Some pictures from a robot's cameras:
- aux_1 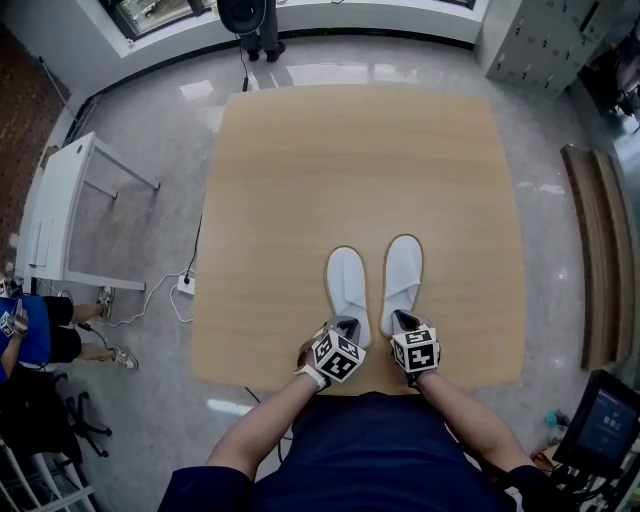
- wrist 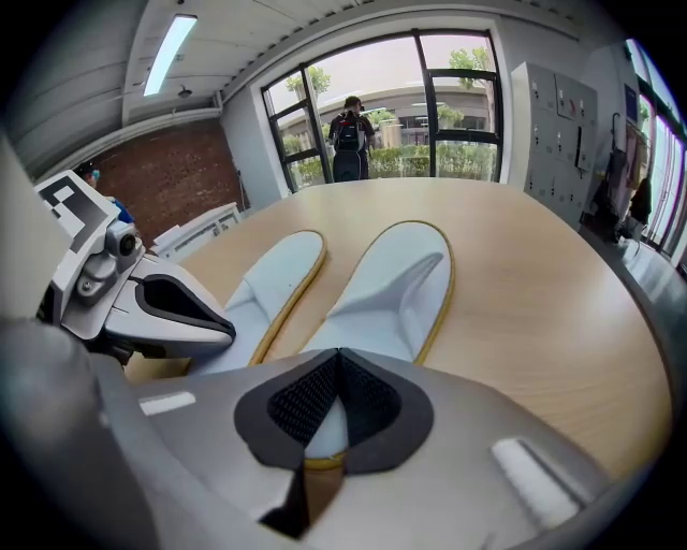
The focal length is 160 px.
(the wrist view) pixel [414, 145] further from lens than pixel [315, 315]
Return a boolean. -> true
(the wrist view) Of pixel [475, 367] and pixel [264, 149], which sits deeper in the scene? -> pixel [264, 149]
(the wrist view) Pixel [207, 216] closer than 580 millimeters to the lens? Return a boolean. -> false
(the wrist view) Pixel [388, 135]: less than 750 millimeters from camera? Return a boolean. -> false
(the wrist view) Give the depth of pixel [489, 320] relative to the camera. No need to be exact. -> 97 millimeters
